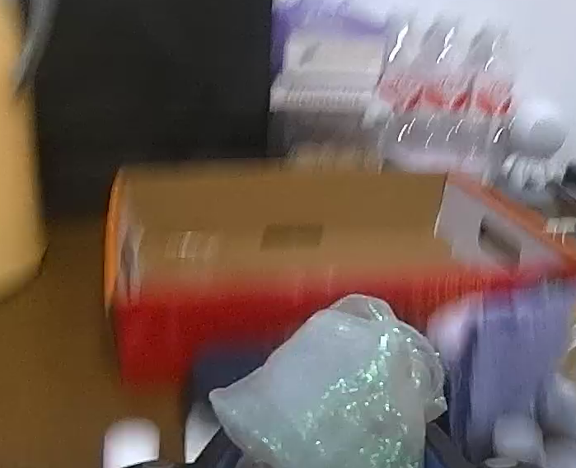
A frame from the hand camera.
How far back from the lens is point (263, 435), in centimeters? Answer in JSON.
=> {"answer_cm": 12.2}
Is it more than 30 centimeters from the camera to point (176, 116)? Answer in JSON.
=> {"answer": true}
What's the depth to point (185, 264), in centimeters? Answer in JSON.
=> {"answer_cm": 50.7}
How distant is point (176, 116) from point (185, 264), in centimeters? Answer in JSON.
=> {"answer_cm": 18.1}
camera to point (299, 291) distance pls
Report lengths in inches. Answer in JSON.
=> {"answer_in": 13.4}
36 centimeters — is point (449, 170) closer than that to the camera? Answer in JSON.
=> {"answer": false}
